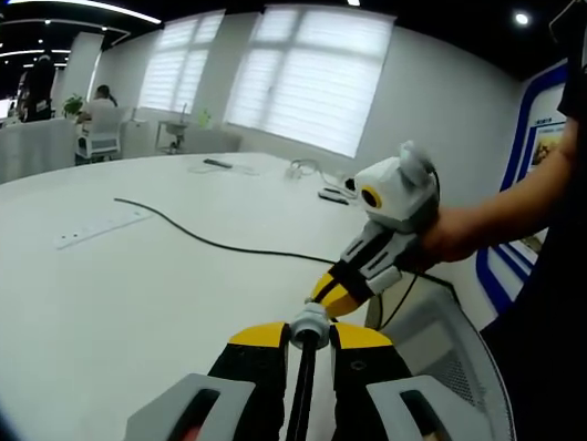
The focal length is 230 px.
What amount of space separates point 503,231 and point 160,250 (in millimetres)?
591

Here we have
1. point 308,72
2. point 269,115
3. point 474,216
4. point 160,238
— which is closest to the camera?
point 474,216

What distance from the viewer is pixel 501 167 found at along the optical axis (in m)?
1.648

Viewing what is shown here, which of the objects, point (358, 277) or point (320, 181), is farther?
point (320, 181)

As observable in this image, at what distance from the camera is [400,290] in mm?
2038

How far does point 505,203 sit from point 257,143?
280.9cm

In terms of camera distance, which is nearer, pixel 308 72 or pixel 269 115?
pixel 308 72

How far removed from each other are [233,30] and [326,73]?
1703 mm

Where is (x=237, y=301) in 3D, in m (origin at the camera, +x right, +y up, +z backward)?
(-0.099, -0.142, -0.385)

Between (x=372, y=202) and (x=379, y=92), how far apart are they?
7.794 ft

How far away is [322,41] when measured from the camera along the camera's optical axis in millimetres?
2139

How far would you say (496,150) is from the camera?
1.636 metres

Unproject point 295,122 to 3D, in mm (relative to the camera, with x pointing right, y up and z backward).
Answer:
(9, 1125, -2530)

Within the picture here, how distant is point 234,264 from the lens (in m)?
0.485

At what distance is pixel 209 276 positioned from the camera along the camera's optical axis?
42.4 cm

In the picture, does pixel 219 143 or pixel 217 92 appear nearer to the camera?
pixel 219 143

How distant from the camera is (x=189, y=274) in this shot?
16.20 inches

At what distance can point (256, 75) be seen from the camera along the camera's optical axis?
2.557 meters

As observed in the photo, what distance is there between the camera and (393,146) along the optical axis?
2.137 m

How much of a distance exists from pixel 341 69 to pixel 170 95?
2.868m

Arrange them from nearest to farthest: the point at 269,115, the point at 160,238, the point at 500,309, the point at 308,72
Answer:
the point at 160,238, the point at 500,309, the point at 308,72, the point at 269,115

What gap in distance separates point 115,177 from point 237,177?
599 millimetres

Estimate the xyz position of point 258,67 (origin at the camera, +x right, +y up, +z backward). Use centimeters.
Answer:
(-47.6, 195.4, -251.5)
